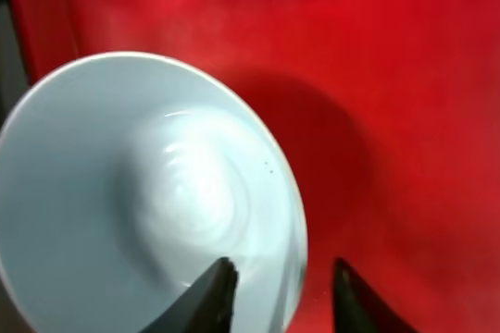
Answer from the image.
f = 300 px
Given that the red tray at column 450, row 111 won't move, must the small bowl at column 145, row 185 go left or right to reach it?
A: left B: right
B: right
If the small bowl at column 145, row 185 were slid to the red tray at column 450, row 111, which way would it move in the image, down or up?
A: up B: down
A: up
